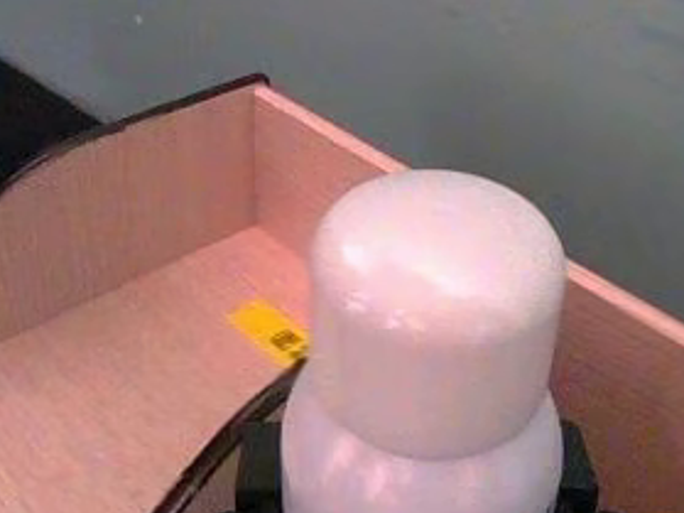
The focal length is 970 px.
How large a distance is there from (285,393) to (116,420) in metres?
0.077

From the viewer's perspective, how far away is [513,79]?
33.8cm

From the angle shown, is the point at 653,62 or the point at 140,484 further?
the point at 653,62

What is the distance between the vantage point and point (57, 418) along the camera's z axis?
0.268 metres

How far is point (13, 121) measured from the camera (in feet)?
1.847

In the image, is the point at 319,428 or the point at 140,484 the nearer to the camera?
the point at 319,428

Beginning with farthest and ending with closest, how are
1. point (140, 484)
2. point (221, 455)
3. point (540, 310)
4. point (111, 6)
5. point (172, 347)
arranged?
point (111, 6)
point (172, 347)
point (140, 484)
point (221, 455)
point (540, 310)

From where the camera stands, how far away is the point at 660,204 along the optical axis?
1.040ft

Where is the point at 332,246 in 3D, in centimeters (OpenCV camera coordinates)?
(-0.1, -0.1, 12.5)

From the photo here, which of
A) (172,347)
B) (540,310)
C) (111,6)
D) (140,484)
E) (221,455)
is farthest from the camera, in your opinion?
(111,6)

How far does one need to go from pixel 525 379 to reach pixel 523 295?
0.042 ft

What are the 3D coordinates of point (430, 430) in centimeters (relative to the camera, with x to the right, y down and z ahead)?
(1.1, 2.2, 12.5)

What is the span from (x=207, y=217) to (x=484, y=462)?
0.683 ft

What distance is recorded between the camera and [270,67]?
43.5 centimetres

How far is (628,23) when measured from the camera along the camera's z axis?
294mm

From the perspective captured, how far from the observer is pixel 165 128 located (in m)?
0.294

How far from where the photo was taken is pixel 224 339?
294 mm

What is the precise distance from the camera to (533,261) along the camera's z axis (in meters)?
0.121

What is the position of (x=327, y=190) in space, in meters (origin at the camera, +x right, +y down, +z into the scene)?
(-0.004, -0.021, 0.299)

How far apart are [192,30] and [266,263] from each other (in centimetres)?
19.0

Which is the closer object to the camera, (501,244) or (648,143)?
(501,244)

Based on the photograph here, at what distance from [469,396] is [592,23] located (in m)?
0.214

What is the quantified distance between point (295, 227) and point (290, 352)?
49 millimetres
